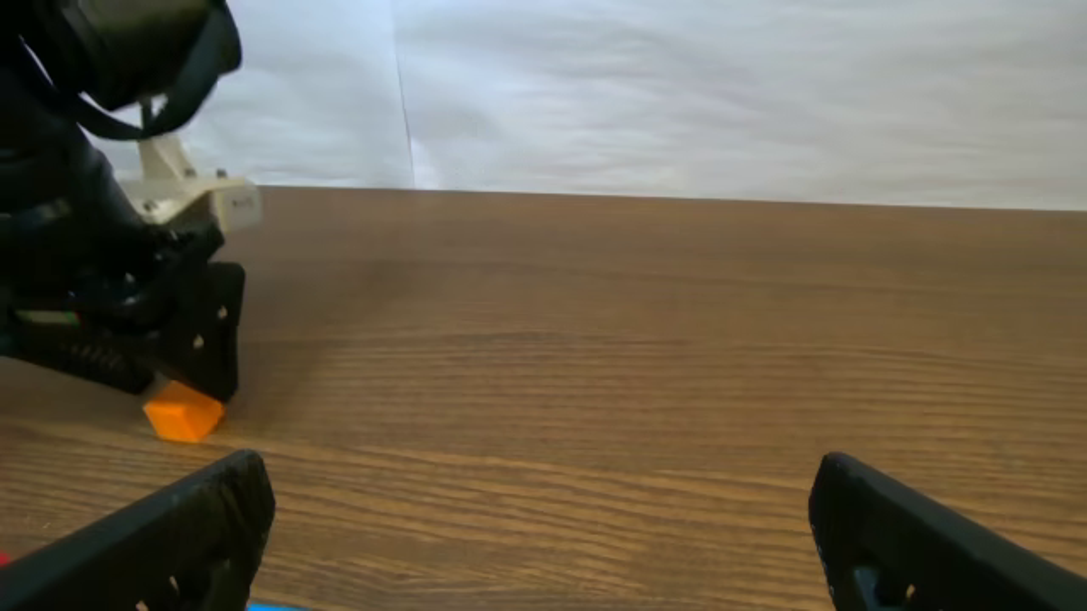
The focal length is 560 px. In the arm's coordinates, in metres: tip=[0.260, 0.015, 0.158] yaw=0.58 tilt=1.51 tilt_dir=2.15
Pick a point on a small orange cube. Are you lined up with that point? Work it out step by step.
Small orange cube: pixel (182, 413)
Where the gripper would land if lowered straight down: below the picture
Offset right in the picture ≈ -0.215 m
Offset up in the picture ≈ 0.170 m
Picture right, in the arm's axes = (cos(yaw), sin(yaw)) = (cos(0.58), sin(0.58)) = (0.836, 0.548)
Picture up, in the arm's axes = (-sin(yaw), cos(yaw)) = (-0.548, 0.836)
Move = offset right * picture right + offset up * picture up = -0.215 * (0.836, 0.548) + 0.170 * (-0.548, 0.836) = (-0.273, 0.024) m
New position = tip + move = (0.260, 0.015) + (-0.273, 0.024) = (-0.013, 0.039) m
Distance to move = sqrt((-0.273)^2 + 0.024^2) = 0.274 m
Lined up (within 0.02 m)? 0.274 >= 0.02, so no
